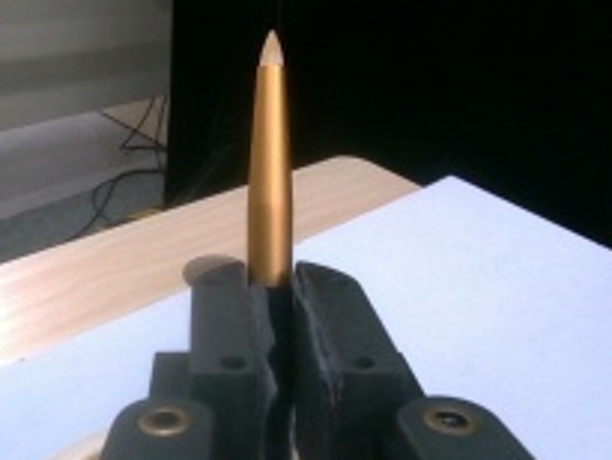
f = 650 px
(1) Guess how far the slim gold-tipped brush seen at (267, 168) is from the lens. (Unit: cm) Use a full sentence.
Solution: The distance between the camera and the slim gold-tipped brush seen at (267, 168) comes out to 8.5 centimetres.
(2) Estimate the distance between the camera and the surface at (532, 362). (Unit: cm) Use a full sentence.
Solution: In camera coordinates, the surface at (532, 362) has a depth of 36.6 centimetres.
(3) Find the distance between the surface at (583, 25) and the camera. (Unit: cm) Use a full sentence.
Solution: The camera depth at the surface at (583, 25) is 98.6 centimetres.
(4) Find the distance between the surface at (398, 410) and the camera. (Unit: cm) Use a full sentence.
Solution: As far as I can tell, the surface at (398, 410) is 7.4 centimetres from the camera.
(5) What's the depth of the surface at (359, 183) in this frame in cm? Use a full sentence.
Solution: The estimated depth of the surface at (359, 183) from the camera is 56.7 centimetres.
(6) Estimate the distance between the camera and the surface at (335, 153). (Unit: cm) Use a full sentence.
Solution: In camera coordinates, the surface at (335, 153) has a depth of 137.1 centimetres.
(7) I want to know how far the surface at (237, 120) is from the camera. (Unit: cm) Use a full sentence.
Solution: Along the camera's viewing axis, the surface at (237, 120) is 144.2 centimetres out.
